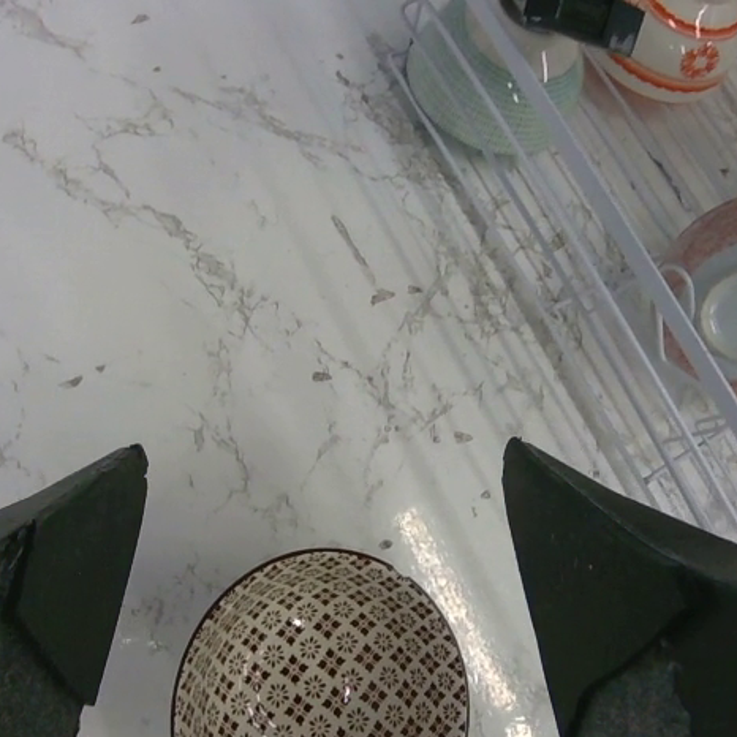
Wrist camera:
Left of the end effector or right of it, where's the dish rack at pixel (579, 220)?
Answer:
right
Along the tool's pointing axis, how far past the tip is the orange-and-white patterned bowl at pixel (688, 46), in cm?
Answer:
33.3 cm
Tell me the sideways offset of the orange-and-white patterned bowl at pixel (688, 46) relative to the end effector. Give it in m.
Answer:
0.231 m to the right
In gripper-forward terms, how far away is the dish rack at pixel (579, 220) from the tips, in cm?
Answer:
26.1 cm
